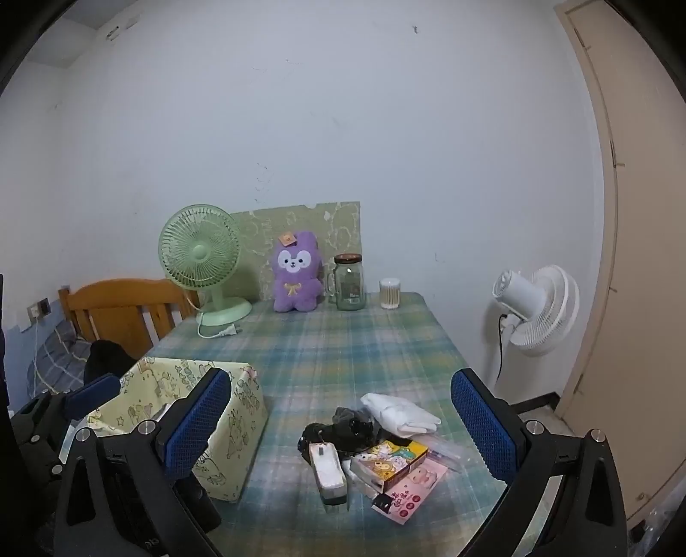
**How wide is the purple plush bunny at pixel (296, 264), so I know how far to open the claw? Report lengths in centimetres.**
Approximately 12.3 cm.

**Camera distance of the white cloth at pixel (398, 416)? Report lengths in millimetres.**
It's about 265 mm away.

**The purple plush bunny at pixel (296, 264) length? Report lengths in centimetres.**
22.3 cm.

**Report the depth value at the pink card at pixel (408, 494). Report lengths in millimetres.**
214 mm or so.

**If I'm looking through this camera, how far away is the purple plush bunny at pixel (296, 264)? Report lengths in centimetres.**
About 70.5 cm from the camera.

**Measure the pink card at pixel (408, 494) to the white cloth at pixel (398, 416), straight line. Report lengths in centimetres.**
About 9.2 cm, straight-line.

